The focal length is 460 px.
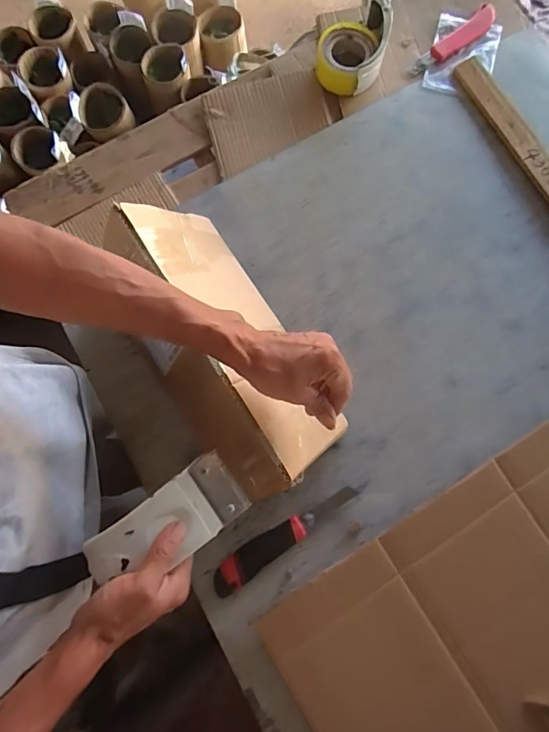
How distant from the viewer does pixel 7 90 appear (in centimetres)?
116.3

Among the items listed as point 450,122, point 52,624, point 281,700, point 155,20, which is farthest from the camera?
point 155,20

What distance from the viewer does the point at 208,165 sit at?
2.402 ft

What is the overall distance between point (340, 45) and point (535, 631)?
0.90m

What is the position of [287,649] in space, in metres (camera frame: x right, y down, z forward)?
(0.018, 0.366, 0.634)

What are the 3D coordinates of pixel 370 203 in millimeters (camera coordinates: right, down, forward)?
(150, -255, 697)

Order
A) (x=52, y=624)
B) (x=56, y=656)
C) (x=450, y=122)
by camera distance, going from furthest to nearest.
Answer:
(x=450, y=122) → (x=52, y=624) → (x=56, y=656)

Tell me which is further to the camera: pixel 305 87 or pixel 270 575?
pixel 305 87

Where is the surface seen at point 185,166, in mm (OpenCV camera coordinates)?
(-147, -331, 738)

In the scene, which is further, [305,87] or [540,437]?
[305,87]

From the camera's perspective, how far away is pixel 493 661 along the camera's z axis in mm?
628

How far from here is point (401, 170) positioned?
0.70 m

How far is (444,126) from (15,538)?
2.600ft

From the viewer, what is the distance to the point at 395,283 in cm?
69.2

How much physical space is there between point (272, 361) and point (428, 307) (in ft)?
1.15

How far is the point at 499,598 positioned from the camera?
64.0 centimetres

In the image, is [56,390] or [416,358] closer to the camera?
[56,390]

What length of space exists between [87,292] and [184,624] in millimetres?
1278

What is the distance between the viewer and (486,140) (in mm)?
715

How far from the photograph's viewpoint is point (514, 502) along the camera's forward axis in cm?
65.2

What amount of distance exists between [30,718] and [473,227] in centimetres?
76.3

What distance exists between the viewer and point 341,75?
69.6 centimetres

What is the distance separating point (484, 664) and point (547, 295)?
0.52m
